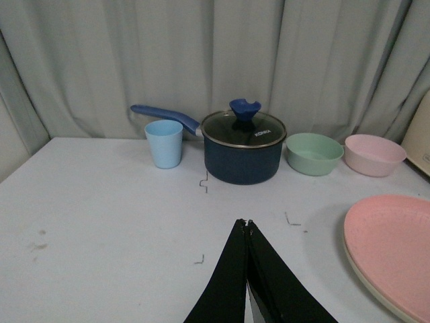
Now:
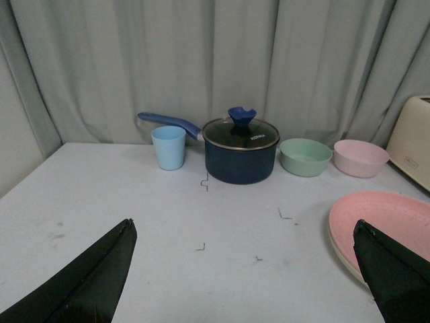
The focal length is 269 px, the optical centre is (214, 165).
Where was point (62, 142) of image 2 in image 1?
[50, 137]
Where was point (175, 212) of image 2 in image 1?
[171, 218]
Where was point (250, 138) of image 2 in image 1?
[255, 135]
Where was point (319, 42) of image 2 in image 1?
[332, 25]
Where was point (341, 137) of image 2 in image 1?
[353, 131]
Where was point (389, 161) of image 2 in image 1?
[406, 159]
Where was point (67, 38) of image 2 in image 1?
[48, 20]
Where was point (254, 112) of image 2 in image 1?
[259, 105]
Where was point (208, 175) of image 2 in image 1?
[208, 175]
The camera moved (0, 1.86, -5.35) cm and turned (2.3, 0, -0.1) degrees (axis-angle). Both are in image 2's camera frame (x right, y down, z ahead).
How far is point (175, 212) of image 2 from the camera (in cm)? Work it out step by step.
Same point in image 1: (171, 218)
Lens distortion: small
With the camera's turn undone = (171, 218) rotated by (-2.3, 0, 0.1) degrees = (171, 229)
Shift in y = 229 - 212 = 17 px
Pixels from centre = 229 - 165 = 64 px
Depth = (focal length × move down - pixels from centre × move ahead) / shift = (269 × 1.86 - 64 × (-5.35)) / 17 = (500.34 - (-342.4)) / 17 = 842.74 / 17 = 49.6 cm
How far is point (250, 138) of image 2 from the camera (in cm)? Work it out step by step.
Same point in image 1: (255, 135)
Lens distortion: small
With the camera's turn undone = (255, 135) rotated by (-2.3, 0, 0.1) degrees = (255, 146)
Shift in y = 146 - 138 = 8 px, too small to triangulate
Depth ≈ 56.0 cm
